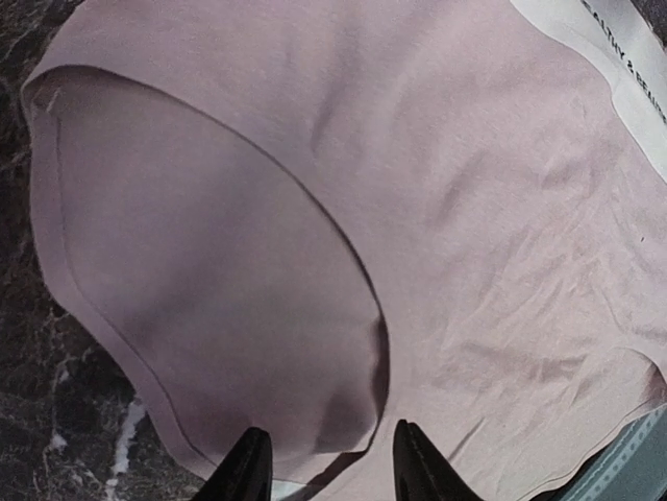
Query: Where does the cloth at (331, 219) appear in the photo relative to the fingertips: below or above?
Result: Above
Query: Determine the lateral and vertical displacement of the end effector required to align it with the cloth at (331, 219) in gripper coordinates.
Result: Left: 0.001 metres, up: 0.056 metres
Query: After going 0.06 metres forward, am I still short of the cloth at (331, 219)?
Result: No
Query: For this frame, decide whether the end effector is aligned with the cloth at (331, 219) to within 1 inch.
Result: No
